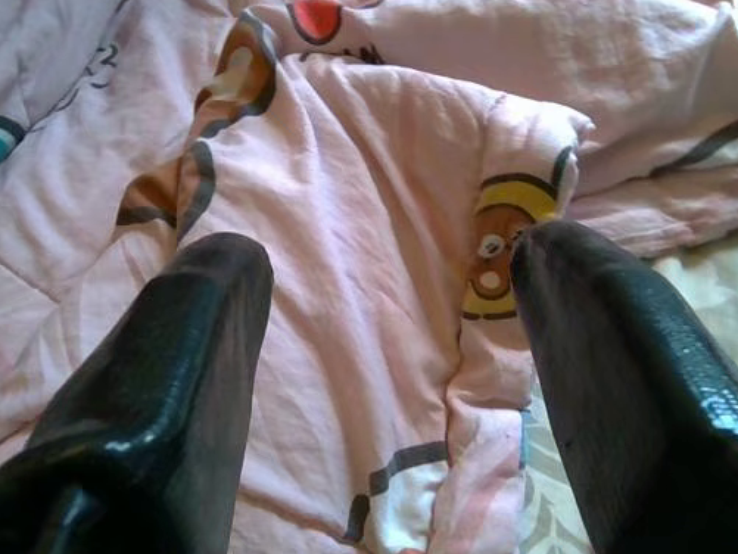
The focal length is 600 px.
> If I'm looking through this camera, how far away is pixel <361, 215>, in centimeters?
About 31.3 cm.
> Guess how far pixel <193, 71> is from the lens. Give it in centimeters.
About 44.0 cm.
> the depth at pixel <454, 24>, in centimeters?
About 34.6 cm.
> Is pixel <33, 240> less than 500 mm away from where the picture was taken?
Yes.
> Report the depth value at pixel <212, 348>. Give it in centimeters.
About 6.5 cm.
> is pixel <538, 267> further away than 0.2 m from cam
No.
